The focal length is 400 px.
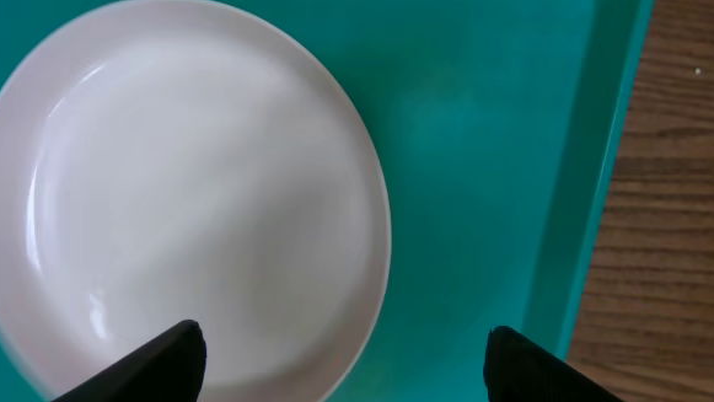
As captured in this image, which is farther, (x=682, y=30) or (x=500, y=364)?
(x=682, y=30)

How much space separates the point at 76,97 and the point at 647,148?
10.50 inches

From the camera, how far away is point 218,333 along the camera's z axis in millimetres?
195

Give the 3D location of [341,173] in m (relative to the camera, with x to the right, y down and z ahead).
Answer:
(-0.008, -0.013, 0.188)

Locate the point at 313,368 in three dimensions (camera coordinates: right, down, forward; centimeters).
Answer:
(-2.1, 8.1, 19.3)

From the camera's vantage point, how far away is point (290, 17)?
0.181 metres

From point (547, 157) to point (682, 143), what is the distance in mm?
63

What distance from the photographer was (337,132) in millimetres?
186

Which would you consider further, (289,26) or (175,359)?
(289,26)

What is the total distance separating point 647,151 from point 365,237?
13.7 centimetres

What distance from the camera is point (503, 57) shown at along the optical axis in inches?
7.15

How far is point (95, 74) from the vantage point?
179mm

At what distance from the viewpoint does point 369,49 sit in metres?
0.182

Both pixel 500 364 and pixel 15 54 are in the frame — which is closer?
pixel 500 364

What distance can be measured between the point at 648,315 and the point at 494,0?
16.8 cm

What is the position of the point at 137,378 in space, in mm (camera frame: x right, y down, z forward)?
(-39, 31, 69)

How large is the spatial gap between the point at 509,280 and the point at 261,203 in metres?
0.125

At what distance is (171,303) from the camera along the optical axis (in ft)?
0.636

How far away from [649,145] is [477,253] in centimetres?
9.4

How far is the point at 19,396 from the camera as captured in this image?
0.677 ft

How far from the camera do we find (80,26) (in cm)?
16.8
